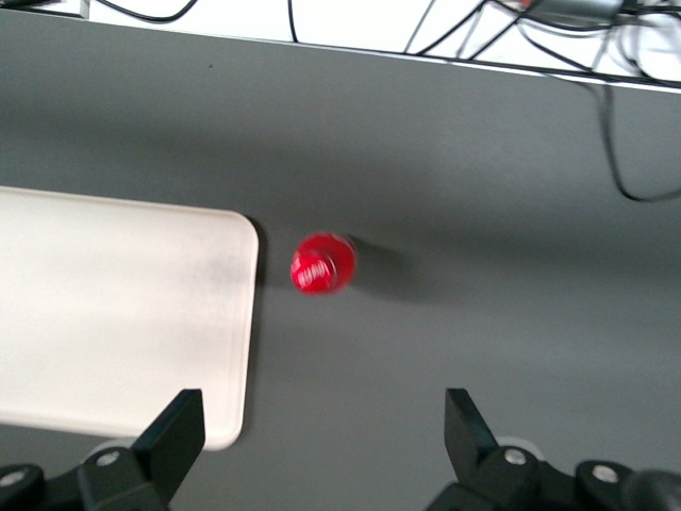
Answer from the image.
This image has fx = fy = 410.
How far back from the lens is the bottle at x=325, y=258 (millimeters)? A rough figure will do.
The z-distance from the camera to the bottle at x=325, y=258 is 329 millimeters.
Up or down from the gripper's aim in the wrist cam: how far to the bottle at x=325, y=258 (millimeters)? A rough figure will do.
The up/down offset of the bottle at x=325, y=258 from the tool axis, in the gripper's own frame, is 29 millimeters up.
